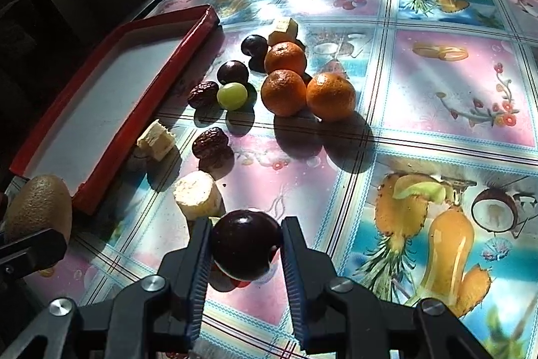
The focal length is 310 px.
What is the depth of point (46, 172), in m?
0.327
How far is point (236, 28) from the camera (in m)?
0.364
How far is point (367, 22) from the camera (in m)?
0.281
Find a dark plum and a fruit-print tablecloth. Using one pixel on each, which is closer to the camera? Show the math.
Dark plum: pixel (246, 244), depth ≈ 10.5 cm
Fruit-print tablecloth: pixel (474, 100), depth ≈ 18.4 cm
Comparison: 10.5 < 18.4
Closer: dark plum
